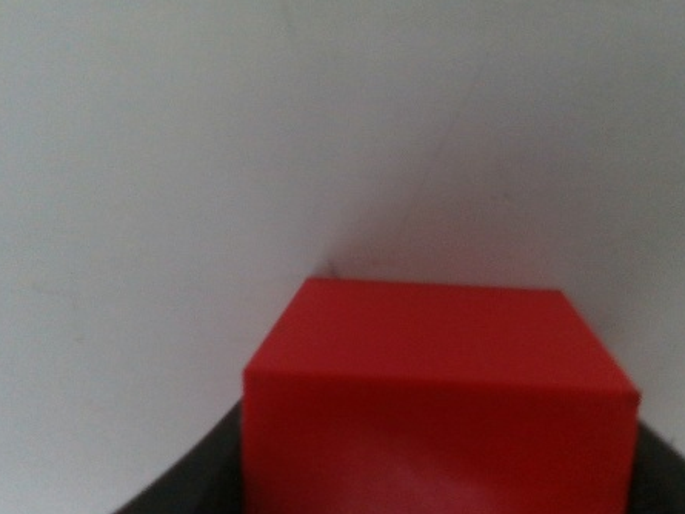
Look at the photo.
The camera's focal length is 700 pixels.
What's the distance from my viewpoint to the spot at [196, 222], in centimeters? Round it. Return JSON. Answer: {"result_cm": 15}
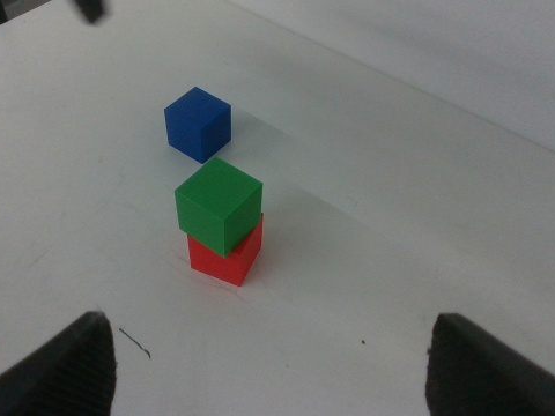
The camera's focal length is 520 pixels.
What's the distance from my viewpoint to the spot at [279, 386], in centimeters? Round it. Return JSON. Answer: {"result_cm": 42}
